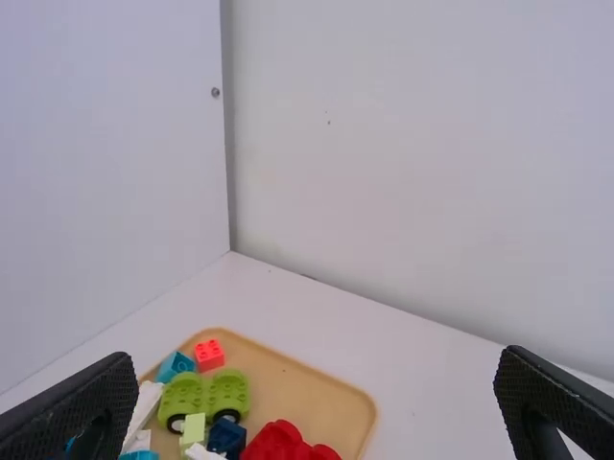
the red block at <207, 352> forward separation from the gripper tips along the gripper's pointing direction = 294mm
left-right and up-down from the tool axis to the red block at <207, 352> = 139mm left, then 275mm down
